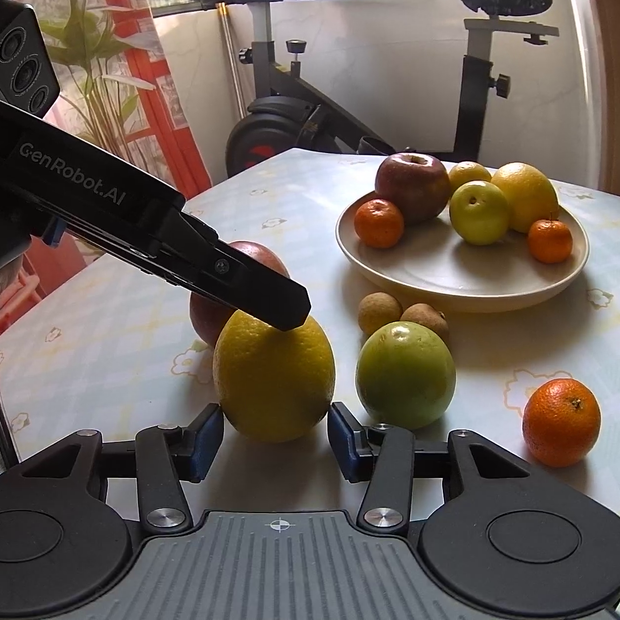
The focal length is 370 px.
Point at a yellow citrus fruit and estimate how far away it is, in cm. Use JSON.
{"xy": [275, 378], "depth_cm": 12.5}
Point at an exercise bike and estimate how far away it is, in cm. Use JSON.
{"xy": [293, 111], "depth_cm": 88.0}
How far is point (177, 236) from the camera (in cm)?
9.7
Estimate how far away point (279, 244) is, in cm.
33.0
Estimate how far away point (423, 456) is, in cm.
8.3
